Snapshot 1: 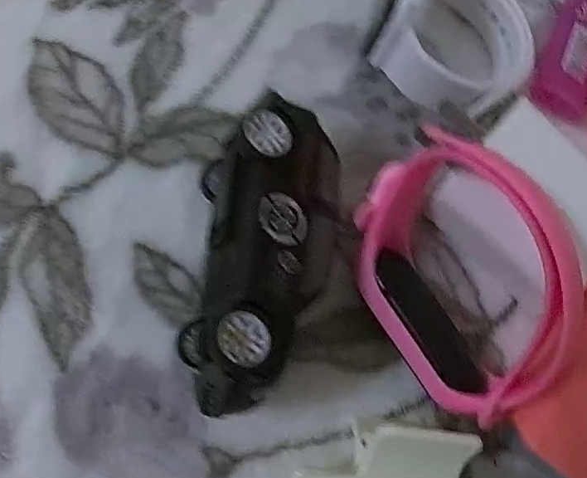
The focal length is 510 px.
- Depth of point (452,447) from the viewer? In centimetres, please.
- That's 9.7 centimetres.
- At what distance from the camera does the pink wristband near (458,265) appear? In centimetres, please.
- It's roughly 13.8 centimetres from the lens.
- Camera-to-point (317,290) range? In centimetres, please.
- The depth is 11.5 centimetres.
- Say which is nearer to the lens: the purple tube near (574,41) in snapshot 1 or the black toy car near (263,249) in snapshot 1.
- The black toy car.
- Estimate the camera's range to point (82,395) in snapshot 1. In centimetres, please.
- That's 12.5 centimetres.
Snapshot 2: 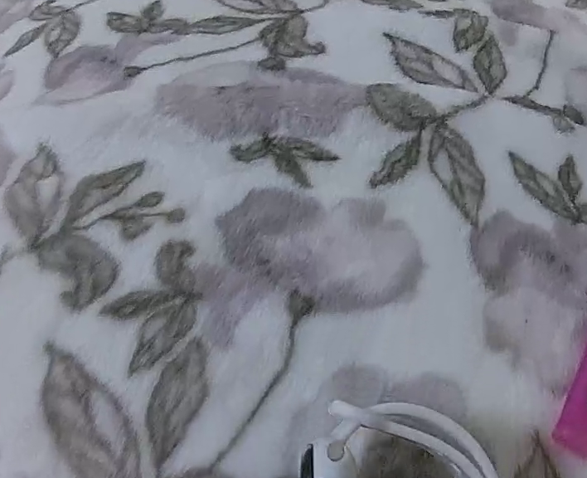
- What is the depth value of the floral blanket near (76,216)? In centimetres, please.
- It's about 18.0 centimetres away.
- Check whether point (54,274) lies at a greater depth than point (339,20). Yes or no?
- No.
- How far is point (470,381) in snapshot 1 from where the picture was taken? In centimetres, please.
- It's 11.5 centimetres away.
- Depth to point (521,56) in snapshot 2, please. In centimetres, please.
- 22.2 centimetres.
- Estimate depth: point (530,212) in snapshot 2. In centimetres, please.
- Estimated at 17.7 centimetres.
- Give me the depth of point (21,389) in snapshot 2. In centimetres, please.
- Around 14.8 centimetres.
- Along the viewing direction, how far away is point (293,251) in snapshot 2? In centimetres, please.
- About 17.0 centimetres from the camera.
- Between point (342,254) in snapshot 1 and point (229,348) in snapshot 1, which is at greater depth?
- Looks like point (342,254) in snapshot 1.
